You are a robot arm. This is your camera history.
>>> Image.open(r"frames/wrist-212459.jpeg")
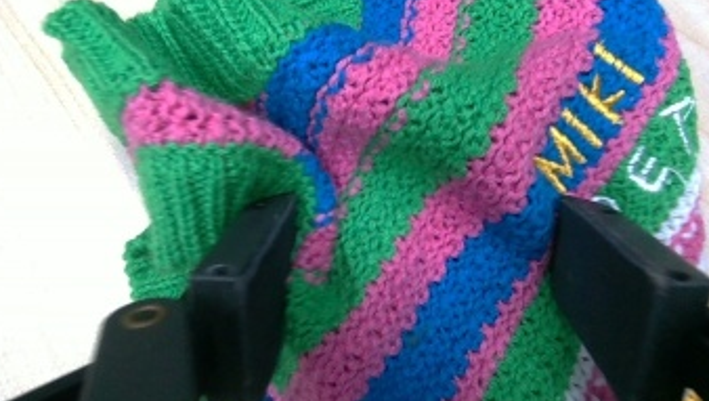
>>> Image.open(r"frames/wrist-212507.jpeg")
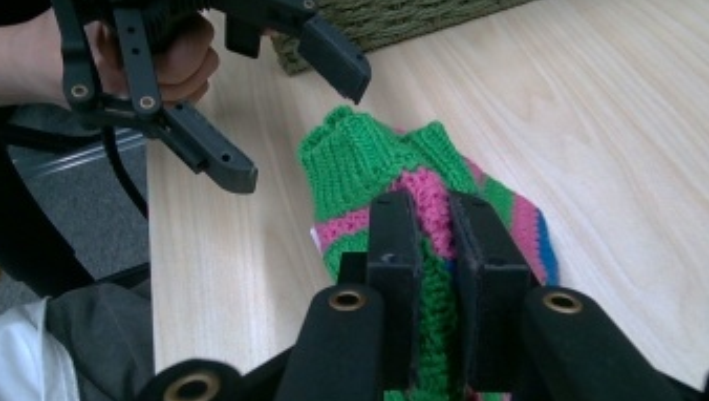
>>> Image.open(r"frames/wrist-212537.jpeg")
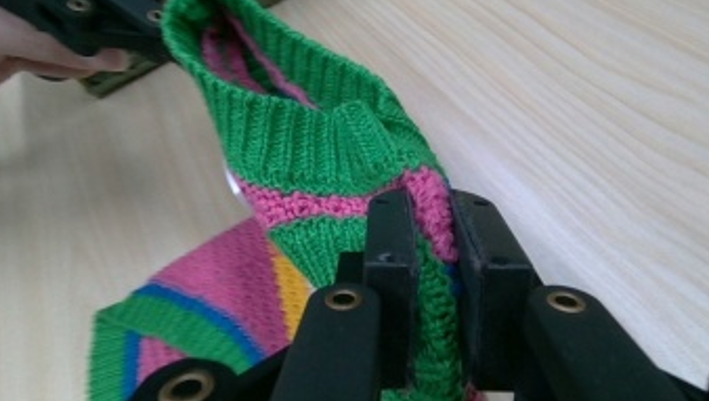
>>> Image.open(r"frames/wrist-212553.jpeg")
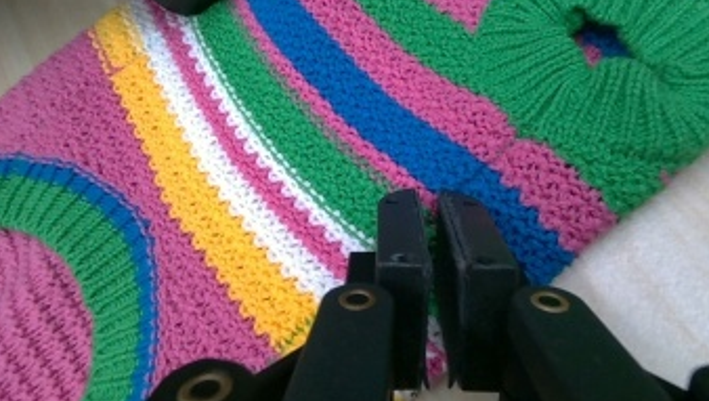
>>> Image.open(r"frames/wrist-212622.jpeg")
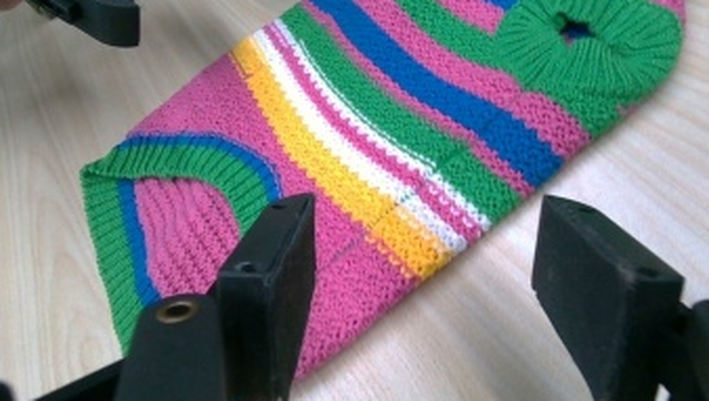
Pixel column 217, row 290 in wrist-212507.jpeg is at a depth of twenty-five centimetres.
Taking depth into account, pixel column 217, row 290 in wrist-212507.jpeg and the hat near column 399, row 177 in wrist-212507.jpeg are sixteen centimetres apart.
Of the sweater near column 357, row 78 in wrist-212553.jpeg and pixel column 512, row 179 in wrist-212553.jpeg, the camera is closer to pixel column 512, row 179 in wrist-212553.jpeg.
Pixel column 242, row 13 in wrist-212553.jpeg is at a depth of fourteen centimetres.
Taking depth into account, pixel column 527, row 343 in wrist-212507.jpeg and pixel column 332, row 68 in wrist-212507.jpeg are eighteen centimetres apart.
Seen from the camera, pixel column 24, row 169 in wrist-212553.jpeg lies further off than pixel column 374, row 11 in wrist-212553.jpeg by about two centimetres.
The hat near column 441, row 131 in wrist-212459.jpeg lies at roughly eight centimetres from the camera.
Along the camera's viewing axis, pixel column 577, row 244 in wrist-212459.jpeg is eight centimetres out.
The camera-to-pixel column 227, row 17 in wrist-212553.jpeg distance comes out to fourteen centimetres.
